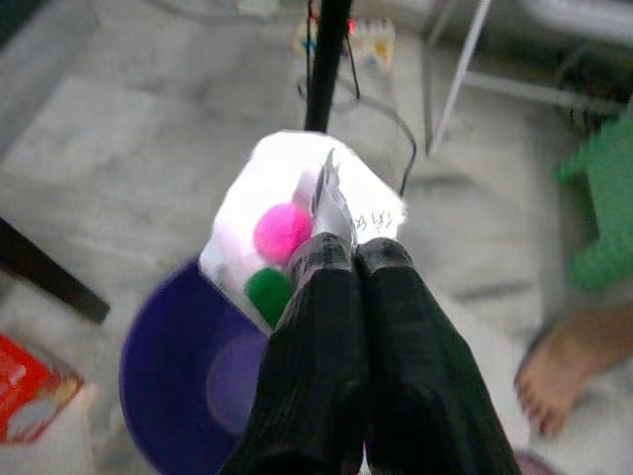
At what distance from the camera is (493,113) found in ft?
3.314

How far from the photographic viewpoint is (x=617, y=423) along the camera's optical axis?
28.01 inches

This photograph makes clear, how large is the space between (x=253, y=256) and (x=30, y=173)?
0.897m

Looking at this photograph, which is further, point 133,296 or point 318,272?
point 133,296

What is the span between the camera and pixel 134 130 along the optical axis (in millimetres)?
873

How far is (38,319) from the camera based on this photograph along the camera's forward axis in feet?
2.240

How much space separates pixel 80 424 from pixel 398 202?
696 millimetres

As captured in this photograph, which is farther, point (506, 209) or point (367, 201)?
point (506, 209)

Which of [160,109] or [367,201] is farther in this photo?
[160,109]

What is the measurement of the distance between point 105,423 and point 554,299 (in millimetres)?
852

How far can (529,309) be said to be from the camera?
803 mm

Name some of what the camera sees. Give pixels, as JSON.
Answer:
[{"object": "clear pompom bag", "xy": [298, 219]}]

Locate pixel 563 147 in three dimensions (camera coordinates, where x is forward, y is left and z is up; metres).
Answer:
(0.985, -0.610, 0.216)

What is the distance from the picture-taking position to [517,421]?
69.2cm

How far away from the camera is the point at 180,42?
99.2cm

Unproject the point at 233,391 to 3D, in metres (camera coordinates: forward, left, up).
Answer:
(0.646, 0.130, -0.249)

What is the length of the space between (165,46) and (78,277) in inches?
23.62

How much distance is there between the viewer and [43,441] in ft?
2.004
